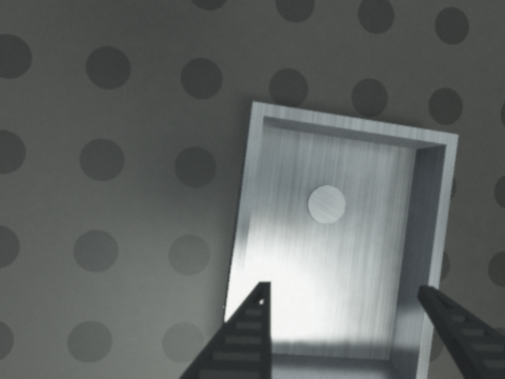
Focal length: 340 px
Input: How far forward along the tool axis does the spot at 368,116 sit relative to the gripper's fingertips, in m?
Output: 0.099 metres.
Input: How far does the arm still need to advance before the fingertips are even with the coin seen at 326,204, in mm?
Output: 74 millimetres.
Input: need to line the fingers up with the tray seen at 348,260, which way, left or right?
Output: Right.
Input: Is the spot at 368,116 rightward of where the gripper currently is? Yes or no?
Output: Yes.
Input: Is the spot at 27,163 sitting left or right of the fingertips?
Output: Left.
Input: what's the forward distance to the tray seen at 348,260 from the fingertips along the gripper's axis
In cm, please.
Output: 6.8 centimetres.
